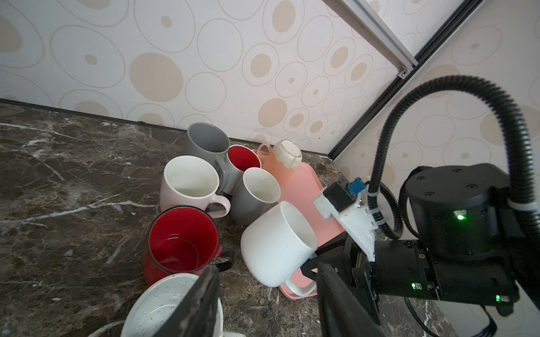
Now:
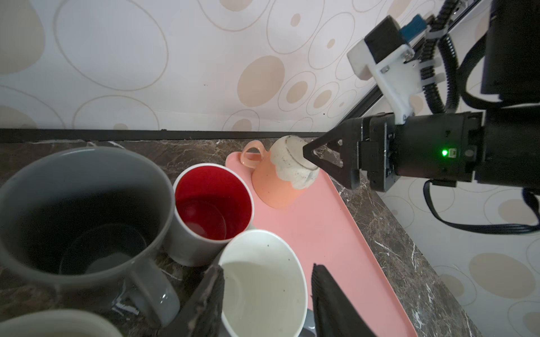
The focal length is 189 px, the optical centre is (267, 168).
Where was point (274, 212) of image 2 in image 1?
hidden
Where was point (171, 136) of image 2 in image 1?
hidden
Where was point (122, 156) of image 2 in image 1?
[213, 128]
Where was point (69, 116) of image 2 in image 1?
[177, 122]
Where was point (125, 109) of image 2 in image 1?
[200, 121]
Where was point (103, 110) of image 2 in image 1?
[191, 120]
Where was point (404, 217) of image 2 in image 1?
hidden
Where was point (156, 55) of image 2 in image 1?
[220, 96]
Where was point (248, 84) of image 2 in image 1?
[264, 113]
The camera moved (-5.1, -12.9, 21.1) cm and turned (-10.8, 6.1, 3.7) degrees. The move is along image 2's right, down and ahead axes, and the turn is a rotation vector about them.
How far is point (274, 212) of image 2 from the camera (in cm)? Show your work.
Match in image 1: hidden, so can't triangulate
Depth ≈ 32.7 cm
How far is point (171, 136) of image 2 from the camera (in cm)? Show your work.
Match in image 1: hidden, so can't triangulate
Depth ≈ 31.6 cm
